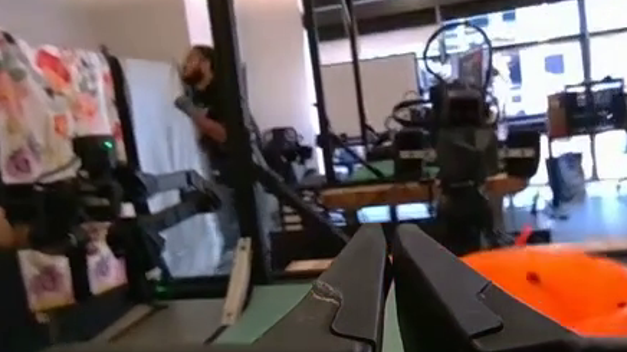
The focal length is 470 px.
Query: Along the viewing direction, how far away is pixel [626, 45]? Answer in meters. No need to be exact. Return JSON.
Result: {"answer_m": 4.09}
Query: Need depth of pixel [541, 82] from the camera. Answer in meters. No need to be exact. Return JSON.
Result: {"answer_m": 4.36}
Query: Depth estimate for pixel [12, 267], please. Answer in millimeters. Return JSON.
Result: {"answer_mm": 1820}
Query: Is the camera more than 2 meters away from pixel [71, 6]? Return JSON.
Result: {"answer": true}
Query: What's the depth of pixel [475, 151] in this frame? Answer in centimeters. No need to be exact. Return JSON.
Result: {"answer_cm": 53}
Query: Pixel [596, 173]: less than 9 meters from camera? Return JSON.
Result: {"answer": true}
